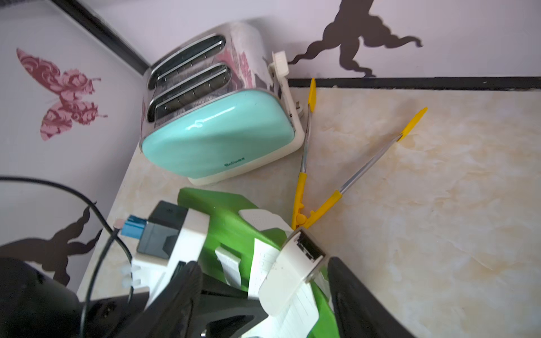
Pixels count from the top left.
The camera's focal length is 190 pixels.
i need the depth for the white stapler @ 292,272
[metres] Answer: 0.134 metres
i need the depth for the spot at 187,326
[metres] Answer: 0.081 metres
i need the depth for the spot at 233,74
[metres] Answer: 0.258 metres
